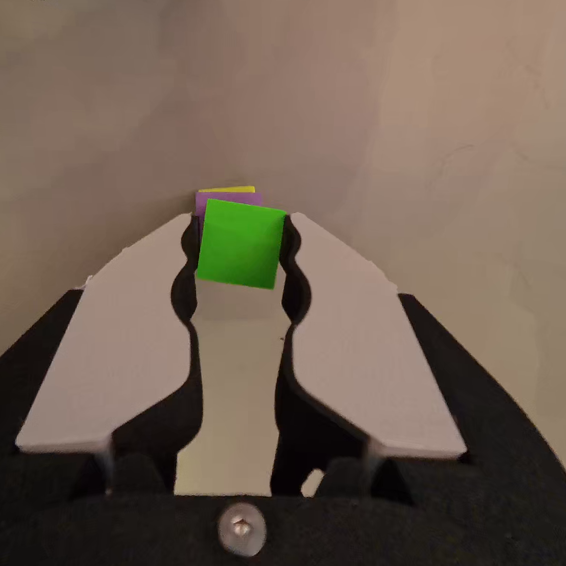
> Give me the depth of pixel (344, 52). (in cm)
Roughly 19.4 centimetres from the viewpoint.
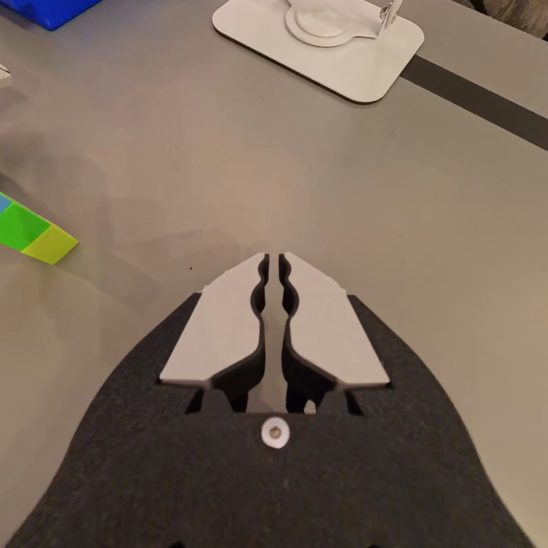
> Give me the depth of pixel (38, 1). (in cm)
Roughly 23.5 centimetres from the viewpoint.
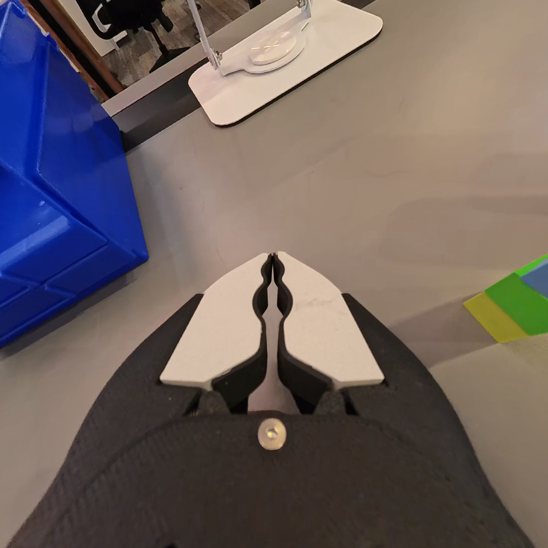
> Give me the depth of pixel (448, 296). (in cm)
Roughly 14.1 centimetres from the viewpoint.
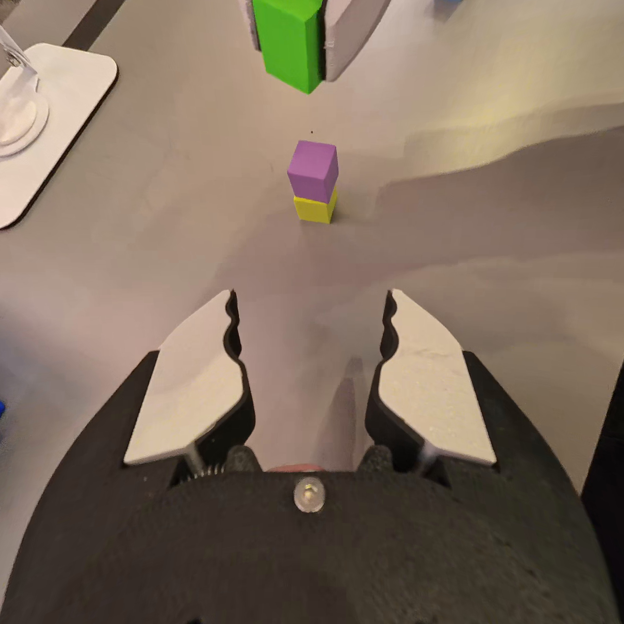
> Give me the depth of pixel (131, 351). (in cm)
Roughly 21.0 centimetres from the viewpoint.
